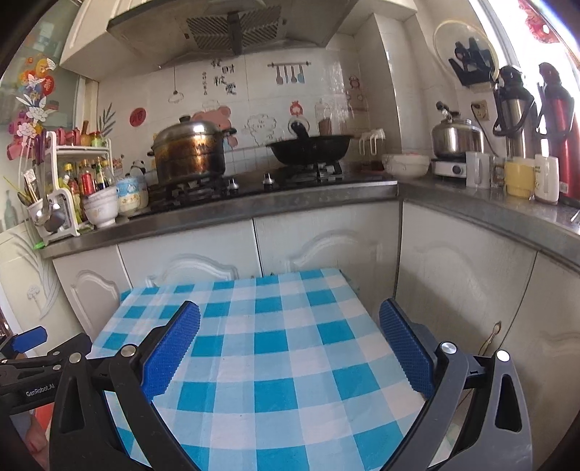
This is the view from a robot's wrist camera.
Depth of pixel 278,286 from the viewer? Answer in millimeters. 530 mm, roughly.
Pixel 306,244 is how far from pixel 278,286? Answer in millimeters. Somewhere around 132 mm.
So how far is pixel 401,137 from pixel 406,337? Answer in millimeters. Somewhere around 929 mm.
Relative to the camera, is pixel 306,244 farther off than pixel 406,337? Yep
